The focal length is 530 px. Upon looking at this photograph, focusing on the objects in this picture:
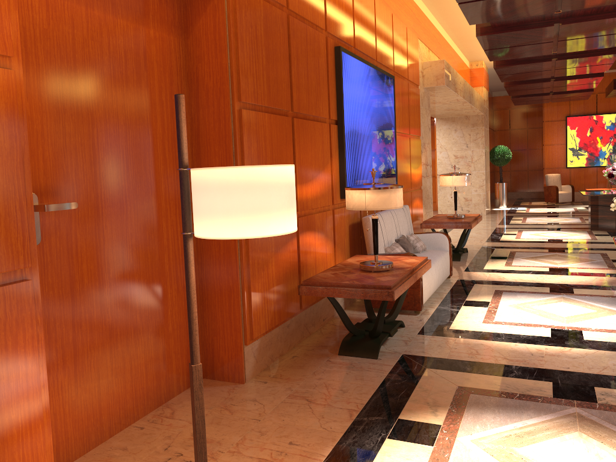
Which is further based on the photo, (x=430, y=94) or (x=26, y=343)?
(x=430, y=94)

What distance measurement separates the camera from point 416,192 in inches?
324

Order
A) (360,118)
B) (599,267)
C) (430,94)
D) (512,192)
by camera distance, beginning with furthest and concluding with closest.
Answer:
(512,192)
(430,94)
(599,267)
(360,118)

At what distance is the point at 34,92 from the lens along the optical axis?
2.51m

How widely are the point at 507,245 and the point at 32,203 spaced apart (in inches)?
327

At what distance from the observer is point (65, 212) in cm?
267

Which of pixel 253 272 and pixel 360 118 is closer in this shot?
pixel 253 272

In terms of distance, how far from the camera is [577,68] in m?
11.0

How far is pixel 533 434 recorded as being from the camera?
2.77 m

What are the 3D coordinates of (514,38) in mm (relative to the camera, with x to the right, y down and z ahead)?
(3130, -2596, 8098)

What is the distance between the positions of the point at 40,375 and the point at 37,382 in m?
0.04

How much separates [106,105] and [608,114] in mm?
18200

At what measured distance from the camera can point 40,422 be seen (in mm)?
2096

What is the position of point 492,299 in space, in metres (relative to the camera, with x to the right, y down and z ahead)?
(1.93, 0.93, 5.55)

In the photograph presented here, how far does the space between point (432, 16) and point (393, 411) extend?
842cm

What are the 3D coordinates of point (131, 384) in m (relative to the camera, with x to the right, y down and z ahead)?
(-1.02, 1.01, 3.08)

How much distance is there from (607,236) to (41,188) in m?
9.83

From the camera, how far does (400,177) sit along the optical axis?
735 centimetres

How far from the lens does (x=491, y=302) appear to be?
5435mm

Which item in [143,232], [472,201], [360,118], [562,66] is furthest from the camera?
[472,201]

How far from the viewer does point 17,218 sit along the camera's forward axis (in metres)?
2.01

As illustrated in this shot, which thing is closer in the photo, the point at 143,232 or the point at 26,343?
the point at 26,343

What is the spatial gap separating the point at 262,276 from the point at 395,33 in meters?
4.68
